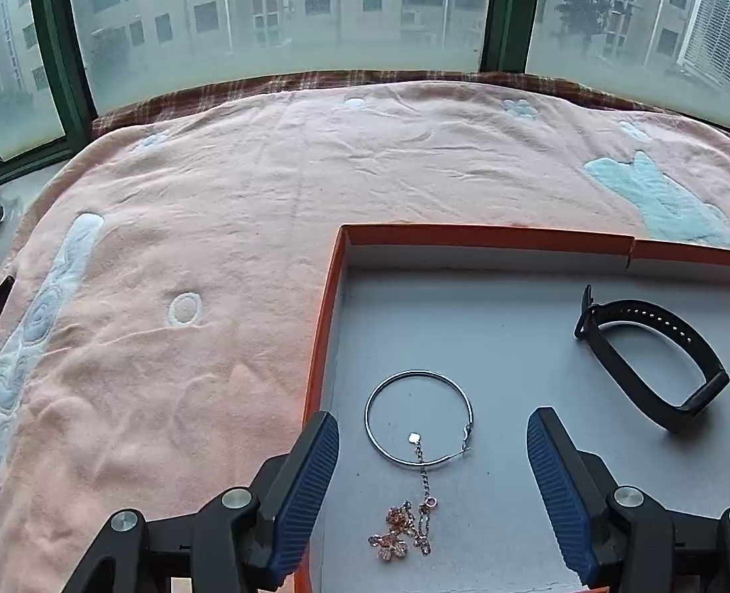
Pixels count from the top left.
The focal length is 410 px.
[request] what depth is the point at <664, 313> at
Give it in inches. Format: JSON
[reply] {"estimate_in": 7.5}
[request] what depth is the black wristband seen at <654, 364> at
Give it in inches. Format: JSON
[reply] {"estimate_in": 7.3}
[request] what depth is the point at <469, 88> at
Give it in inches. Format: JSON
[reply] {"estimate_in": 16.3}
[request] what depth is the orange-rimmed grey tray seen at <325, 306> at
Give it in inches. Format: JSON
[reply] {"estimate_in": 7.6}
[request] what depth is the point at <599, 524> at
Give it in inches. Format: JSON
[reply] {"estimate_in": 2.4}
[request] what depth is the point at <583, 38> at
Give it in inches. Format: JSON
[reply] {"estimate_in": 15.8}
